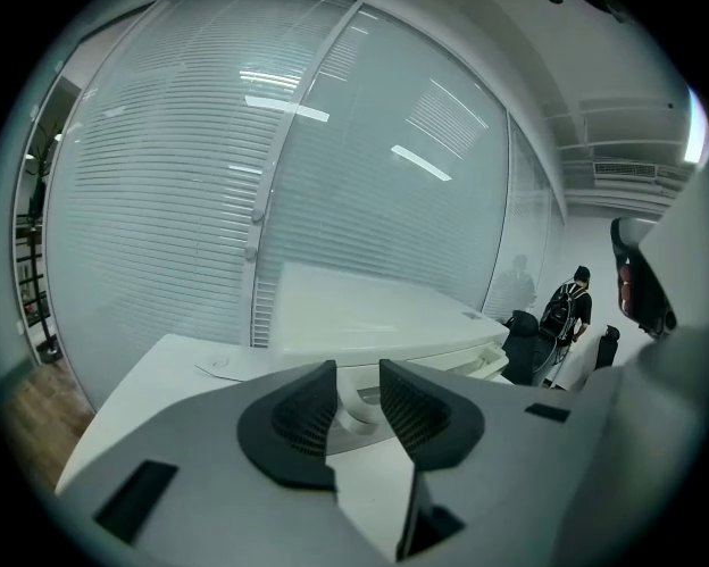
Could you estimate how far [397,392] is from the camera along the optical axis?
3.56 inches

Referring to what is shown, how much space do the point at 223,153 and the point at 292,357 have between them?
20.49 inches

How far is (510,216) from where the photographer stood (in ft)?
2.368

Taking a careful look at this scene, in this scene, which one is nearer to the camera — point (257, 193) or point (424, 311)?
point (424, 311)

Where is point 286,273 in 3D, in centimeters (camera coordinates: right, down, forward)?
(-10.1, -1.5, 24.6)

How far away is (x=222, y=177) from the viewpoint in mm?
325

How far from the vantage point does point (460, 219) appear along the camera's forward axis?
23.63 inches

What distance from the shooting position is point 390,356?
5.59 inches

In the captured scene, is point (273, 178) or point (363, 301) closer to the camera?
point (363, 301)

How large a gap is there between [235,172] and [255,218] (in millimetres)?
136

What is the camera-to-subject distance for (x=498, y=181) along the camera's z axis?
0.637 meters

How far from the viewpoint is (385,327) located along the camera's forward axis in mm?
166

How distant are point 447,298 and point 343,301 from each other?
308 millimetres

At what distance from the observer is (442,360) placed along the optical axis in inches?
6.89

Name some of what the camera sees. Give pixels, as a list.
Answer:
- door handle (360,413)

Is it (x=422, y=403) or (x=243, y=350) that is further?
(x=243, y=350)

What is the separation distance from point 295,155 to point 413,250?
460 millimetres

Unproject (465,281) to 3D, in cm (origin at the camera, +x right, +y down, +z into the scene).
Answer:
(49.8, -0.8, 69.1)
